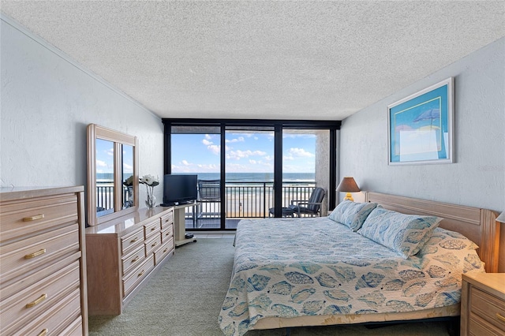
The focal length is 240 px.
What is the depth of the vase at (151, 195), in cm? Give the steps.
Edges: (150, 185), (150, 208)
Physical size: about 36.0 cm
Size in the image = 208 - 185 = 23 px
Distance from the camera = focal length * physical size / size in the image = 240 * 36.0 / 23 = 375.7 cm
